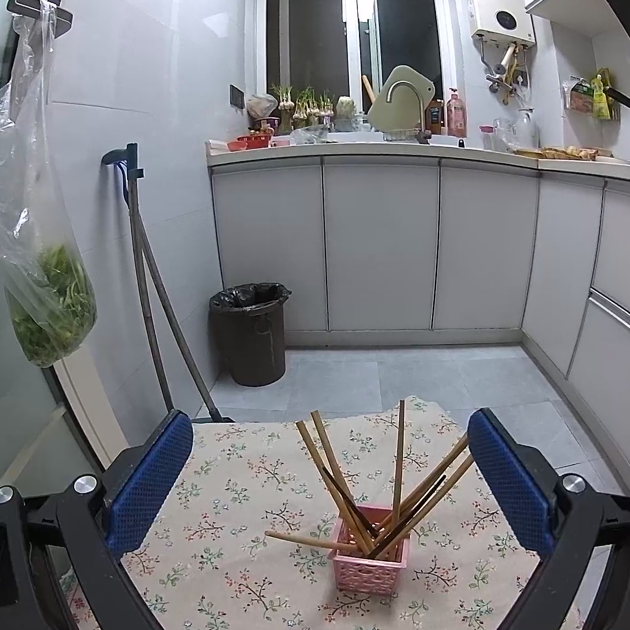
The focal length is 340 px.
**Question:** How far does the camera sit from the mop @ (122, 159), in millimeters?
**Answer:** 501 mm

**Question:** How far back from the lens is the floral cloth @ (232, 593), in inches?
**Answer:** 11.5 in

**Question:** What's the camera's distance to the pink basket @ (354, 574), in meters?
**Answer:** 0.281 m

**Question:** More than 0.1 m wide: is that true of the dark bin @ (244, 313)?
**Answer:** yes

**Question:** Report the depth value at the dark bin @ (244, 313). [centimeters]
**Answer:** 101.1 cm

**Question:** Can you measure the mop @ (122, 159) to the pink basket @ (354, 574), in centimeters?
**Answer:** 74.3 cm

